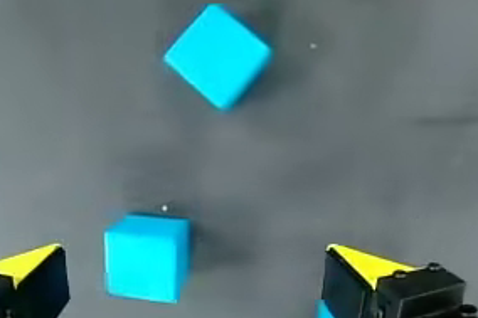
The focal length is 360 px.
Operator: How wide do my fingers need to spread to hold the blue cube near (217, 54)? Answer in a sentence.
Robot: The true width of the blue cube near (217, 54) is 3.1 cm.
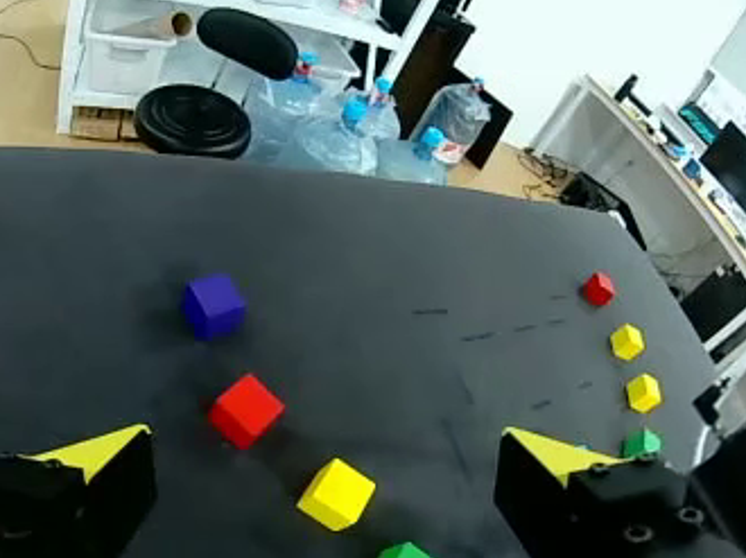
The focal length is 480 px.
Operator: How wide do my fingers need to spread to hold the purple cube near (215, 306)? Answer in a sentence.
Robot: The true width of the purple cube near (215, 306) is 3.8 cm.
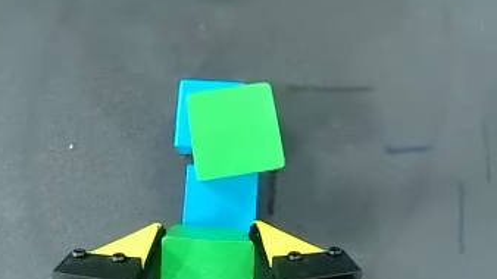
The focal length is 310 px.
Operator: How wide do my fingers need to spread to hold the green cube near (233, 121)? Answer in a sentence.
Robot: The true width of the green cube near (233, 121) is 2.9 cm.
